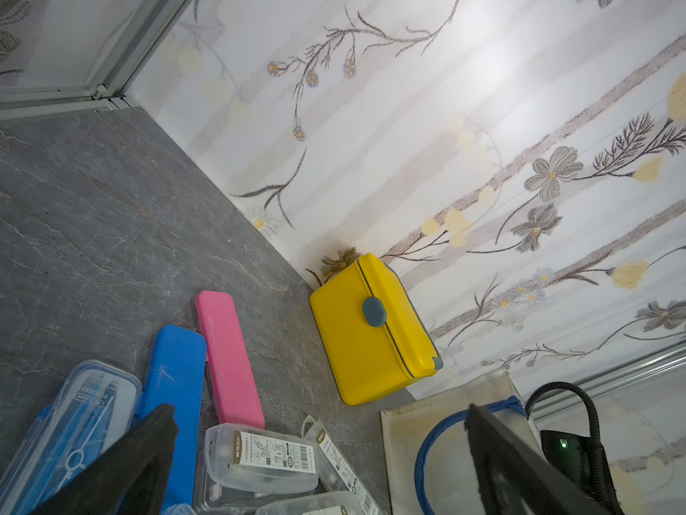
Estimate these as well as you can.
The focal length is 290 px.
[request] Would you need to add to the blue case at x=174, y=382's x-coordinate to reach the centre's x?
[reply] yes
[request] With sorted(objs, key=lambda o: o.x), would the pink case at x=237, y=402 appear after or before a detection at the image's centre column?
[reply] before
